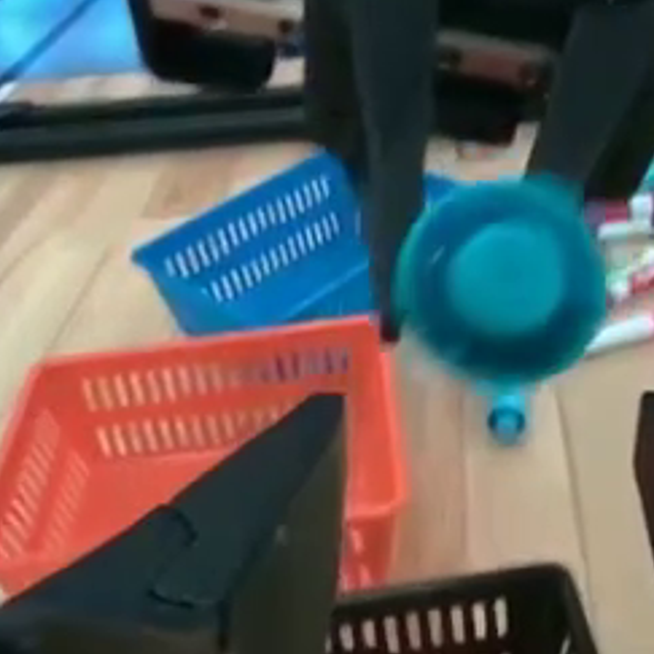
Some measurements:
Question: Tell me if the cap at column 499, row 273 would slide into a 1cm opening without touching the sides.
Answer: No.

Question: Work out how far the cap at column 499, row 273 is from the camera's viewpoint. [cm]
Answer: 12.9cm or so.

